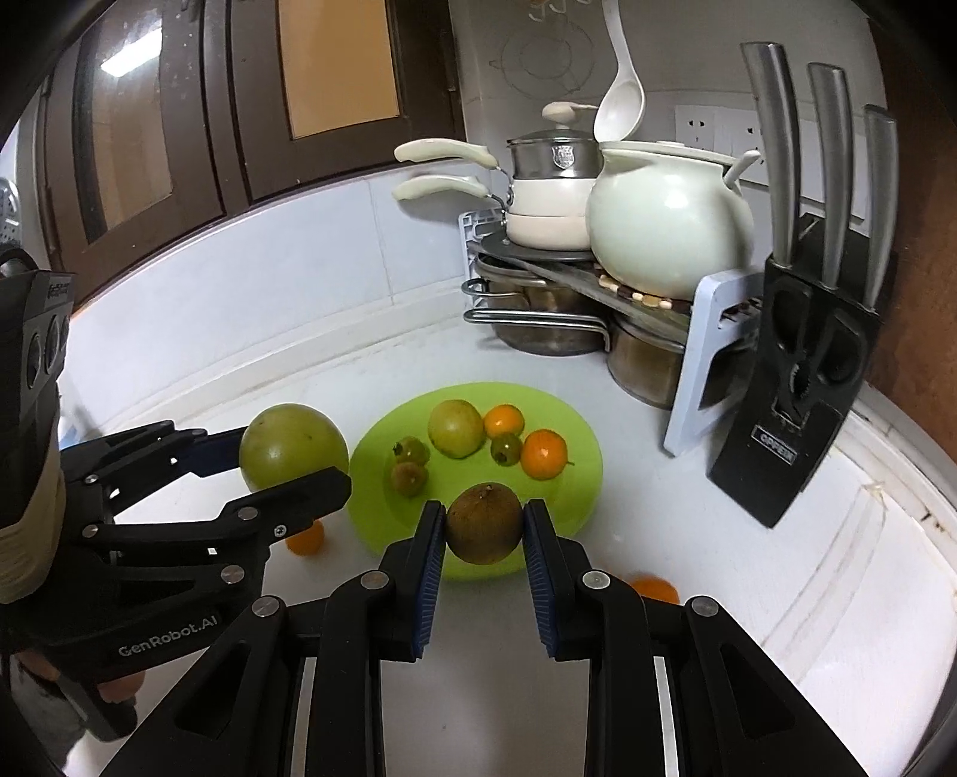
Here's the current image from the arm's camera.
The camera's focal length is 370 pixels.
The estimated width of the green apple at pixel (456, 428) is 4.8 centimetres.
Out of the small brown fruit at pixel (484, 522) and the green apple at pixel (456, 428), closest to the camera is the small brown fruit.
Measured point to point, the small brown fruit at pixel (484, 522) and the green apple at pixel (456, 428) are 20.4 centimetres apart.
